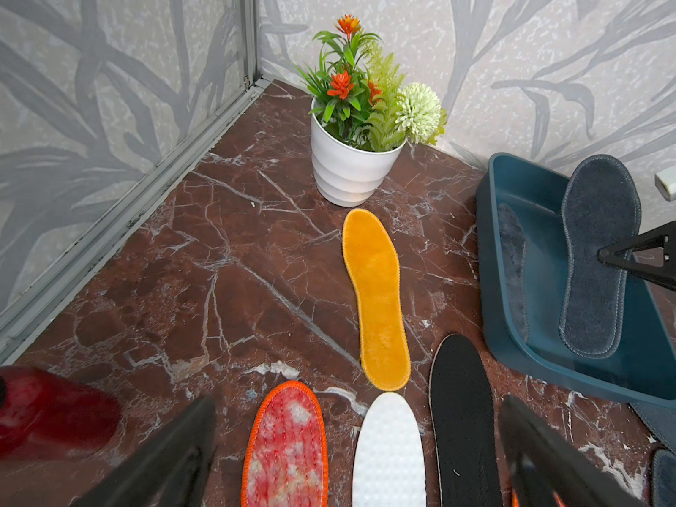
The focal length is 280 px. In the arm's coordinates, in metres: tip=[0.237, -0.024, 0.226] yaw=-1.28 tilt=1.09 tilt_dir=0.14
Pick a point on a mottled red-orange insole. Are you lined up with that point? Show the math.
Mottled red-orange insole: at (286, 456)
Where the gripper would land if it went straight down: (295, 442)
Gap right in the picture ≈ -0.006 m
Gap up in the picture ≈ -0.010 m
Picture right, in the arm's axes = (cos(yaw), sin(yaw)) = (cos(-1.28), sin(-1.28)) = (0.287, -0.958)
Picture up, in the arm's axes = (-sin(yaw), cos(yaw)) = (0.958, 0.287)
Move = gap right × picture right + gap up × picture up = -0.006 × (0.287, -0.958) + (-0.010) × (0.958, 0.287) = (-0.011, 0.003) m
Goal = tip + move = (0.237, -0.024) + (-0.011, 0.003) = (0.226, -0.021) m
Length of the move = √((-0.011)² + 0.003²) = 0.011 m
Lined up (within 0.02 m)? 0.011 < 0.02, so yes
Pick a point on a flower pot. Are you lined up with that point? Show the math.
Flower pot: at (351, 171)
Where the gripper would land if it went straight down: (295, 442)
Gap right in the picture ≈ 0.028 m
Gap up in the picture ≈ 0.269 m
Picture right, in the arm's axes = (cos(yaw), sin(yaw)) = (cos(-1.28), sin(-1.28)) = (0.287, -0.958)
Picture up, in the arm's axes = (-sin(yaw), cos(yaw)) = (0.958, 0.287)
Move = gap right × picture right + gap up × picture up = 0.028 × (0.287, -0.958) + 0.269 × (0.958, 0.287) = (0.266, 0.050) m
Goal = tip + move = (0.237, -0.024) + (0.266, 0.050) = (0.503, 0.026) m
Length of the move = √(0.266² + 0.050²) = 0.271 m
Lined up (within 0.02 m)? 0.271 ≥ 0.02, so no
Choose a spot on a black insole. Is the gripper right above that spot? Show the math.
Black insole: at (461, 400)
Where the gripper would land if it went straight down: (295, 442)
Gap right in the picture ≈ 0.182 m
Gap up in the picture ≈ 0.039 m
Picture right, in the arm's axes = (cos(yaw), sin(yaw)) = (cos(-1.28), sin(-1.28)) = (0.287, -0.958)
Picture up, in the arm's axes = (-sin(yaw), cos(yaw)) = (0.958, 0.287)
Move = gap right × picture right + gap up × picture up = 0.182 × (0.287, -0.958) + 0.039 × (0.958, 0.287) = (0.090, -0.163) m
Goal = tip + move = (0.237, -0.024) + (0.090, -0.163) = (0.327, -0.187) m
Length of the move = √(0.090² + (-0.163)²) = 0.186 m
Lined up (within 0.02 m)? 0.186 ≥ 0.02, so no
